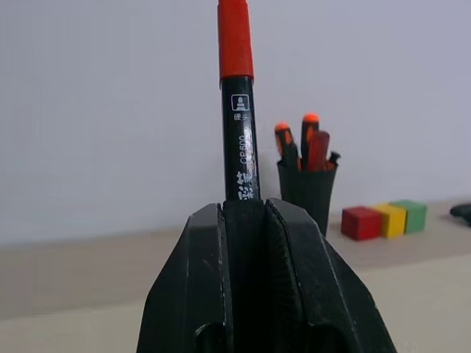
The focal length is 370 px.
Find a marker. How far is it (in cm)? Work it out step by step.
Pixel: (309, 119)
Endpoints: (305, 169), (312, 113)
Apparent span = √((312 − 305)² + (169 − 113)²) = 56 px
Real span ≈ 7.9 cm
Distance = focal length × real span / apparent span = 370 × 7.9 / 56 = 52.2 cm
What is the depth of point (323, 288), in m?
0.06
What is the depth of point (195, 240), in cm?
7.5
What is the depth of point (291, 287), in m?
0.06
